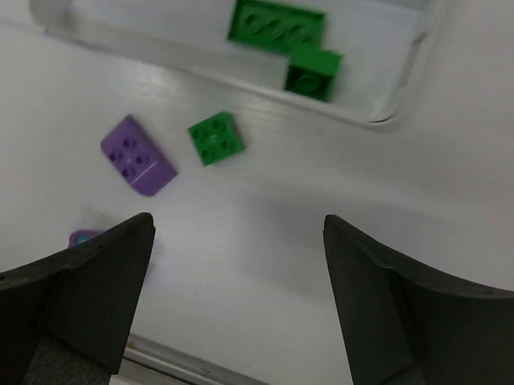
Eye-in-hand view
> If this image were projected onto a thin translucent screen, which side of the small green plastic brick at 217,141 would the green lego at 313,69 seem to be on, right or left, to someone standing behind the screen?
left
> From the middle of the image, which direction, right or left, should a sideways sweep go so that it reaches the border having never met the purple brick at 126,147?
right
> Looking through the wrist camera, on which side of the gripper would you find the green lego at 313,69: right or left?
right
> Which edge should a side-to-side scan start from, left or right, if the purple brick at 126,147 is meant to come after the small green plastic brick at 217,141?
right
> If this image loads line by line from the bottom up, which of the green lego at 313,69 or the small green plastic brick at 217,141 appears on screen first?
the small green plastic brick
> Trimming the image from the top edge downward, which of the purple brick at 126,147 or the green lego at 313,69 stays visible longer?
the purple brick
